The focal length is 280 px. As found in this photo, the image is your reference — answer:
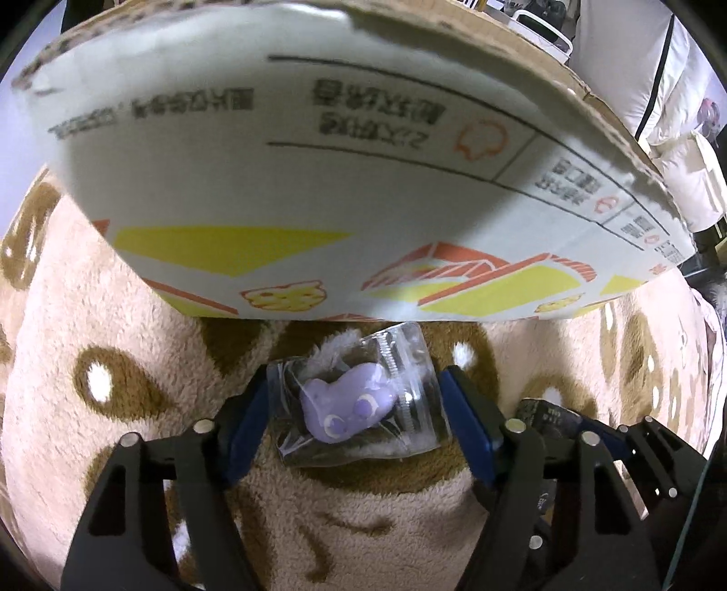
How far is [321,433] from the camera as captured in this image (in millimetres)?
101

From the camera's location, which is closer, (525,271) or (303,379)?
(525,271)

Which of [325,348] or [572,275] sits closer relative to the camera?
[572,275]

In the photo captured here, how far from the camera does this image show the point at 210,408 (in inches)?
3.86

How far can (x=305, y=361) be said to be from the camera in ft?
0.378

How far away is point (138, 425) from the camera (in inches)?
3.33

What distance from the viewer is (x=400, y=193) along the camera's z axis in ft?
0.139

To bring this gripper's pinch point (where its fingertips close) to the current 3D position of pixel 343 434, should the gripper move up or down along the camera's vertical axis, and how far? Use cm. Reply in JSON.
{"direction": "down", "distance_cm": 2.0}

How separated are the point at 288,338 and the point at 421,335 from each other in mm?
59

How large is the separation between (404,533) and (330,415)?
0.077m

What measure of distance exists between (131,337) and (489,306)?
15.9 centimetres

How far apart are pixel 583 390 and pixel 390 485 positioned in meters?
0.157

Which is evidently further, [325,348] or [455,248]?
[325,348]

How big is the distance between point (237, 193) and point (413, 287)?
5.8cm

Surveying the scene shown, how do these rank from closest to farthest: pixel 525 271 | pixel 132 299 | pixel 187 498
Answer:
pixel 187 498, pixel 525 271, pixel 132 299

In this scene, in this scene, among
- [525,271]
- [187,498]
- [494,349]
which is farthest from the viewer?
[494,349]

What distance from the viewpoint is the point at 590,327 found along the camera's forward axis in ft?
0.550

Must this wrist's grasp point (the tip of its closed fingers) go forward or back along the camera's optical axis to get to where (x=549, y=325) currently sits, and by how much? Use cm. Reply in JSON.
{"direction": "forward", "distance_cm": 2.4}

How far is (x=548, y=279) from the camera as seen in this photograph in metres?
0.082

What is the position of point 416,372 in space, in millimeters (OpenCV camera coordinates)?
(25, 33, 116)

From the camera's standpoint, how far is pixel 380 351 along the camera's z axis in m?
0.118

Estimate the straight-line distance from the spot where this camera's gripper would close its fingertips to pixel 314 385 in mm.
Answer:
29

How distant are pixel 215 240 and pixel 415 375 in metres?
0.095

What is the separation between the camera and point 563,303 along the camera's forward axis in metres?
0.114

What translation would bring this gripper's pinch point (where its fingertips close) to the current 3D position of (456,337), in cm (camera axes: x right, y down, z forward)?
(4.9, -1.4, 0.3)

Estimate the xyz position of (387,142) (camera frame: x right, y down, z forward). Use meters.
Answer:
(0.004, -0.020, 0.032)

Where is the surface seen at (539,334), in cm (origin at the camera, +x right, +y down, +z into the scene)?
(11.4, 2.4, 15.0)
